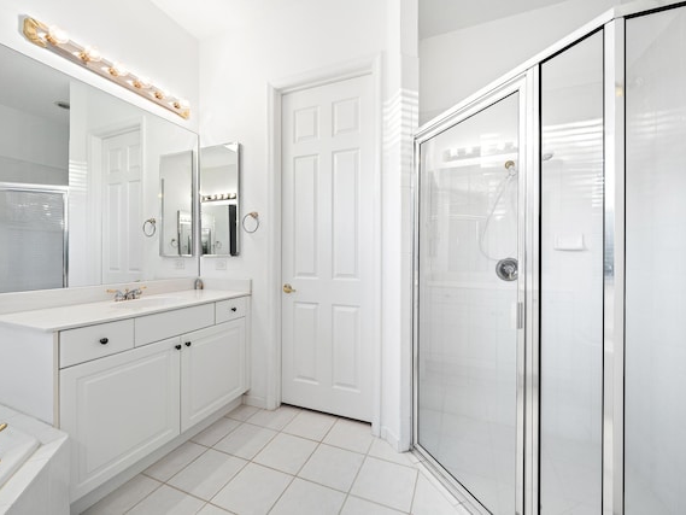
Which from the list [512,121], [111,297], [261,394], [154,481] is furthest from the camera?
[261,394]

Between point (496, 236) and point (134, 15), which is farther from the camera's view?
point (134, 15)

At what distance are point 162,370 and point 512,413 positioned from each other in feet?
5.48

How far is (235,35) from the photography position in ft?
7.60

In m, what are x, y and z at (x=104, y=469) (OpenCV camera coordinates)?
(-1.04, 0.92, 1.29)

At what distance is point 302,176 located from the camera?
2164mm

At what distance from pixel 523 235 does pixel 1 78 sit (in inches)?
96.0

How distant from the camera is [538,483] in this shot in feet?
3.54

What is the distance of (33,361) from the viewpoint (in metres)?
1.20

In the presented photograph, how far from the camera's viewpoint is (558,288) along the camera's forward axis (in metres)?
1.06

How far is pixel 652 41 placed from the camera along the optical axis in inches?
35.6

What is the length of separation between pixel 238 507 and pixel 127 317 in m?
0.99

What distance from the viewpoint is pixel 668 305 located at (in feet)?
3.51

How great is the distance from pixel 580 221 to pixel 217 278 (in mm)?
2259

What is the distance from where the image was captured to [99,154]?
1772mm

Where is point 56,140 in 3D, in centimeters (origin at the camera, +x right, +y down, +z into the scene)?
(-153, -63, 158)

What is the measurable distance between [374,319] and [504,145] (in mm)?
1180

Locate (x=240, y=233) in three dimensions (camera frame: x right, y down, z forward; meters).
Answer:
(-0.78, -0.18, 2.27)

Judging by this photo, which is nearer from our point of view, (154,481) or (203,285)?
(154,481)

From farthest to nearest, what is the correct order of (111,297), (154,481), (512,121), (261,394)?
1. (261,394)
2. (111,297)
3. (154,481)
4. (512,121)

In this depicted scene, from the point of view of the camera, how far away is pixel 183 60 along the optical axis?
2.34m

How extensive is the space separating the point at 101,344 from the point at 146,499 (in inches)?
29.5
